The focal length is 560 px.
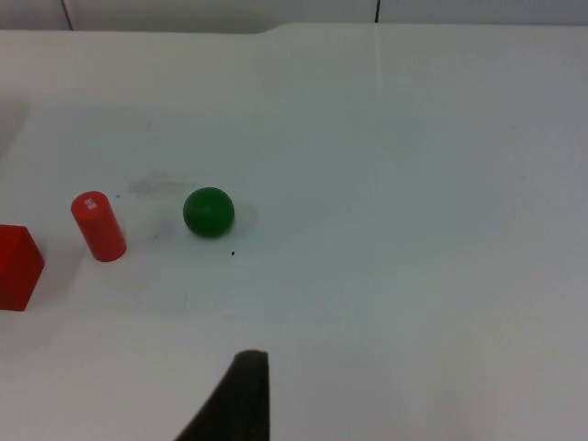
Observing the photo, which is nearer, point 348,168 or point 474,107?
point 348,168

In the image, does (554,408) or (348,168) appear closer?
(554,408)

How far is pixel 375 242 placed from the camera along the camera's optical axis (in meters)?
0.50

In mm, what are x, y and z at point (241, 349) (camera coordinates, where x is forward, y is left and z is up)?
(425, 40, -98)

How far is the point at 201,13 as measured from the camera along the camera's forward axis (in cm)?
73.8

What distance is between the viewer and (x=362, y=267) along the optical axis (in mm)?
477

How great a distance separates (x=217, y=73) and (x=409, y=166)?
0.848 feet

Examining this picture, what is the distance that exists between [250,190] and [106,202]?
14.1cm

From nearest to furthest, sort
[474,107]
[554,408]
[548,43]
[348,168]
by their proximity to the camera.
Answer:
1. [554,408]
2. [348,168]
3. [474,107]
4. [548,43]

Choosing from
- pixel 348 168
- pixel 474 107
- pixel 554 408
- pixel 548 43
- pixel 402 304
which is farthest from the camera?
pixel 548 43

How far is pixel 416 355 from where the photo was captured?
42.2 centimetres

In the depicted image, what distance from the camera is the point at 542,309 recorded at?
45.0cm

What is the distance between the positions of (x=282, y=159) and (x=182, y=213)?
117 mm

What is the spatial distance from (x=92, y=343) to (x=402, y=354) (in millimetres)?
234

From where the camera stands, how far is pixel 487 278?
1.543 ft

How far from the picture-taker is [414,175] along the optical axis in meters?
0.55

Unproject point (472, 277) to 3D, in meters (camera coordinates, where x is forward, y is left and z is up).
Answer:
(0.471, -0.149, -0.048)

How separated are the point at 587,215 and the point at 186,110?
414 mm

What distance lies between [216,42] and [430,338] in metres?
0.46

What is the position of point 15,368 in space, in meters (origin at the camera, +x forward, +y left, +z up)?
(0.413, 0.204, -0.109)

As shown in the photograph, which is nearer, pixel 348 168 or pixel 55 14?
pixel 348 168

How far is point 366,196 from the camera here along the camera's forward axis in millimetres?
534

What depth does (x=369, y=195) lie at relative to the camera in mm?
535
